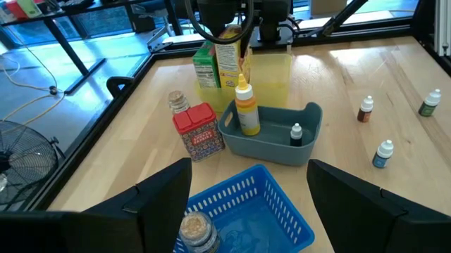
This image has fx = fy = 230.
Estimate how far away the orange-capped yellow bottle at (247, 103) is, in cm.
39.1
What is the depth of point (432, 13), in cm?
51.9
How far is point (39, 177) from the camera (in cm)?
145.3
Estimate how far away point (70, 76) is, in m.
2.78
